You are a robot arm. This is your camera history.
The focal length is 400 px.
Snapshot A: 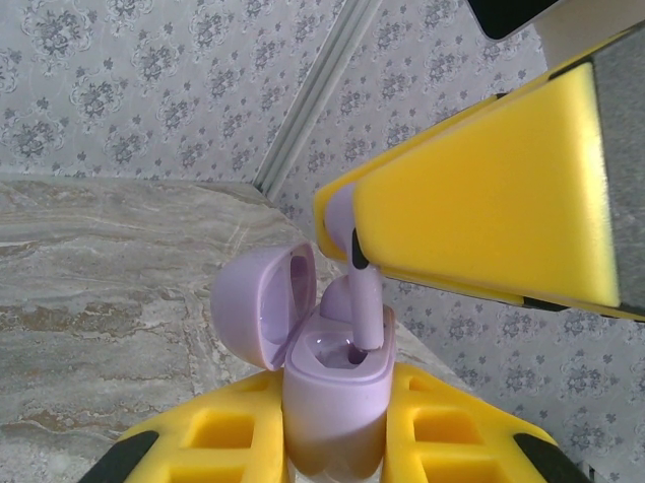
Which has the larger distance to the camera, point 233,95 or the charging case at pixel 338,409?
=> point 233,95
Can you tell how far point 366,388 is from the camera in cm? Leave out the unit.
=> 6.5
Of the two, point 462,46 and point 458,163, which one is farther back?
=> point 462,46
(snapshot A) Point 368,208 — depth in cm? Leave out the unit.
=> 6.9
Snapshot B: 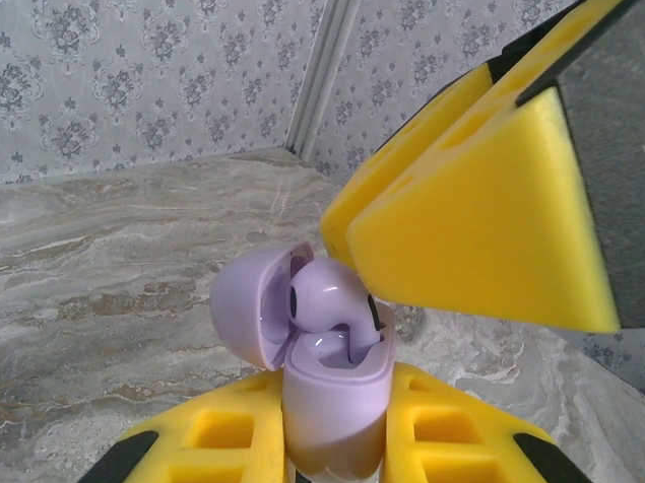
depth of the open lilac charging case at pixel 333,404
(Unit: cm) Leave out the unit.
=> 6.5
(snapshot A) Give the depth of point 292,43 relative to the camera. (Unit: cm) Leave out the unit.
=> 67.0
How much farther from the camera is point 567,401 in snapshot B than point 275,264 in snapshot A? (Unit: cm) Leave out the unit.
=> 37.4
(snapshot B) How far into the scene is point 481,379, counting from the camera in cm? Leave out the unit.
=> 43.6
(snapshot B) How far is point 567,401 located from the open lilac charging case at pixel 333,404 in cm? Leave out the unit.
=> 50.2
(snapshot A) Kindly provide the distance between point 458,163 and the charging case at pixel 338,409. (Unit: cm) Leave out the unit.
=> 4.4
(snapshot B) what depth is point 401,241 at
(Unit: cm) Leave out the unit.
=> 6.7
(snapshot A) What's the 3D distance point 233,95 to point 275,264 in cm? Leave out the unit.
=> 64.2
